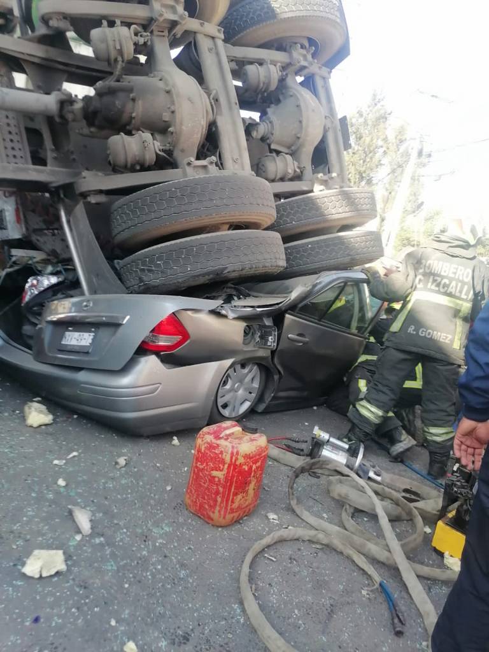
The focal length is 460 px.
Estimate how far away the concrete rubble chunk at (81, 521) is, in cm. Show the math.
Edges: (71, 505), (86, 536)
Real span: about 15.0 cm
Apparent span = sqrt((86 - 71)^2 + (536 - 505)^2) = 34 px
Depth = focal length * real span / apparent span = 460 * 15.0 / 34 = 202.9 cm
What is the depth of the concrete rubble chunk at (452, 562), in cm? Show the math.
Edges: (443, 558), (460, 567)
Real span: about 9.0 cm
Apparent span = sqrt((460 - 443)^2 + (567 - 558)^2) = 19 px
Depth = focal length * real span / apparent span = 460 * 9.0 / 19 = 217.9 cm
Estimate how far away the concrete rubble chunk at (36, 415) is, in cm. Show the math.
Edges: (23, 416), (53, 416)
Real span: about 18.8 cm
Apparent span = 53 - 23 = 30 px
Depth = focal length * real span / apparent span = 460 * 18.8 / 30 = 288.3 cm
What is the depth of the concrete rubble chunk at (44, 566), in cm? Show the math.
Edges: (21, 569), (66, 569)
Real span: about 17.2 cm
Apparent span = 66 - 21 = 45 px
Depth = focal length * real span / apparent span = 460 * 17.2 / 45 = 175.8 cm
